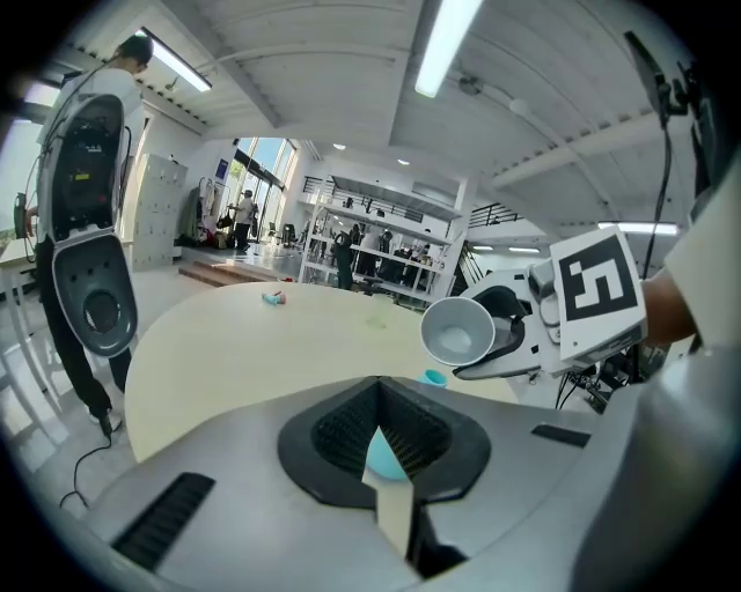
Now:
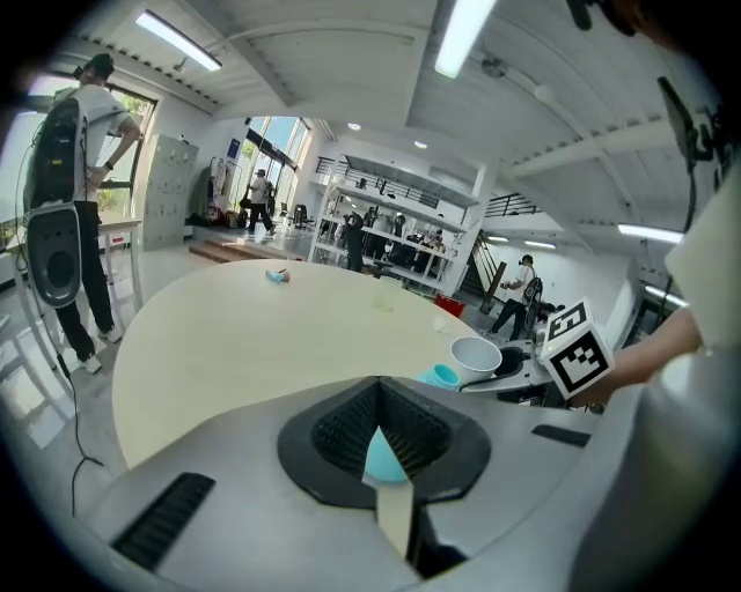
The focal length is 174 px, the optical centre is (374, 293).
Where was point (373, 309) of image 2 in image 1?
[367, 325]
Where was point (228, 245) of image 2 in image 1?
[218, 266]
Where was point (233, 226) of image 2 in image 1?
[222, 246]
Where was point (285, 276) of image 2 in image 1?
[281, 299]
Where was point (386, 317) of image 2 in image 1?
[379, 332]
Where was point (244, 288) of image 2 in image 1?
[243, 311]
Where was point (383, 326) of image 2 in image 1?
[378, 341]
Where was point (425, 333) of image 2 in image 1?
[417, 345]
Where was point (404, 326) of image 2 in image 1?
[397, 340]
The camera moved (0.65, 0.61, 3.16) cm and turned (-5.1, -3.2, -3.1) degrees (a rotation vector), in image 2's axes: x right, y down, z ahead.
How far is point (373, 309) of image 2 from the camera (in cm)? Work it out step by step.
Match in image 1: (367, 325)
Lens distortion: small
Without the rotation = (367, 325) rotated by (5.1, 3.2, 3.1) degrees = (375, 309)
Parallax in x = 375 - 373 = 2 px, too small to triangulate
Estimated depth ≈ 55.7 cm
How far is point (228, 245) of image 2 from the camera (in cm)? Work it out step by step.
Match in image 1: (218, 266)
Lens distortion: too large to triangulate
Estimated depth ≈ 246.5 cm
